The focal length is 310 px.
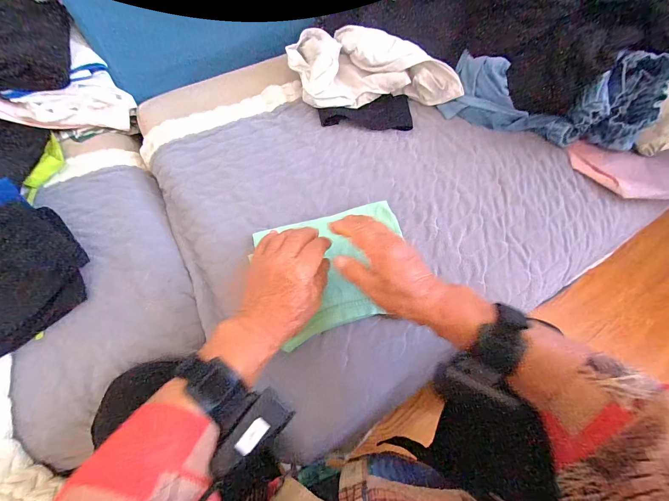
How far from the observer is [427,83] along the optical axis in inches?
20.78

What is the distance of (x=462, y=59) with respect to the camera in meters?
0.566

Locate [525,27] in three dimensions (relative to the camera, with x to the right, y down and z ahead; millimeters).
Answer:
(311, -364, 498)

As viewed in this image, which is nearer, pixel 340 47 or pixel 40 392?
pixel 40 392

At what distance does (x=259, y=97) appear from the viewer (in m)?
0.549

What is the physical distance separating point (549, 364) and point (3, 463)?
54.2 centimetres

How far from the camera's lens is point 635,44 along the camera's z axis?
0.454 meters

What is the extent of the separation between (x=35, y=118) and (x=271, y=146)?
364mm

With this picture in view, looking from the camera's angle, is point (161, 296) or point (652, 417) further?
point (161, 296)

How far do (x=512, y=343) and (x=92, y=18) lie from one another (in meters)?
0.722

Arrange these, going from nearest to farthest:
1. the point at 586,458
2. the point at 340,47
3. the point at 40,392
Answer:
the point at 586,458
the point at 40,392
the point at 340,47

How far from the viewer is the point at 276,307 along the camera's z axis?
0.288 metres

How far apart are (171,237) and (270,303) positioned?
0.256m

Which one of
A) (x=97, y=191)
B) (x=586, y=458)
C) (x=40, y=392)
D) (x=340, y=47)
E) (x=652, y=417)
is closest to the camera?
(x=652, y=417)

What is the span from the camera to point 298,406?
336 millimetres

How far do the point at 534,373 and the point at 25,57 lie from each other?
80.7 centimetres

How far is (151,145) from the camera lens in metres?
0.499

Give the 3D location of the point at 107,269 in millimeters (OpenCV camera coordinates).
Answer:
(-302, 26, 406)

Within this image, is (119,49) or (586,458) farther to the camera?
(119,49)

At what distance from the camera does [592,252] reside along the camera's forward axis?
1.525 ft

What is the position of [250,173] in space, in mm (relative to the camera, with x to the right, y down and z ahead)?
(-131, -121, 478)

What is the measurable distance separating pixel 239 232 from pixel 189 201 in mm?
98

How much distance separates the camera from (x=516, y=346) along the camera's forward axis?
25.2 centimetres
